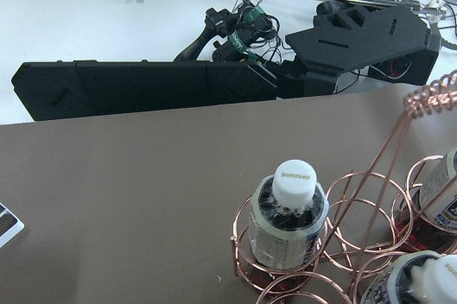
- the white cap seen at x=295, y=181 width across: 29 millimeters
